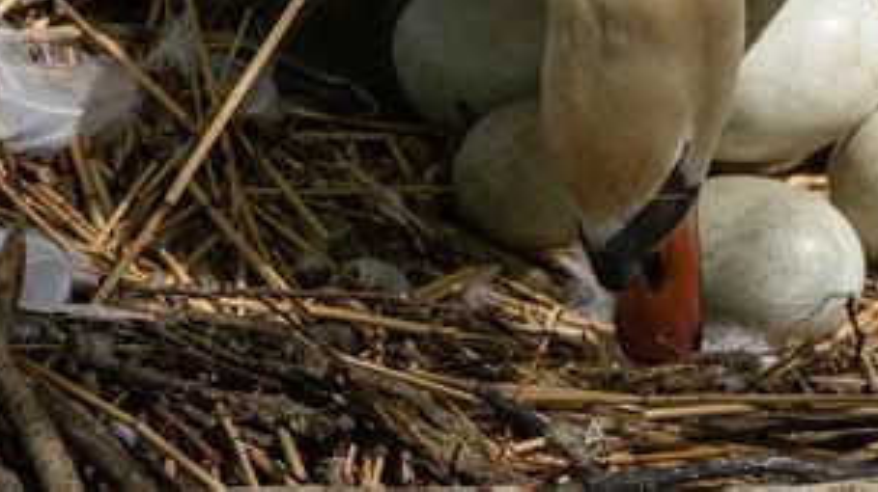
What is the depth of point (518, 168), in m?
3.715
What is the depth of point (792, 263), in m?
3.543
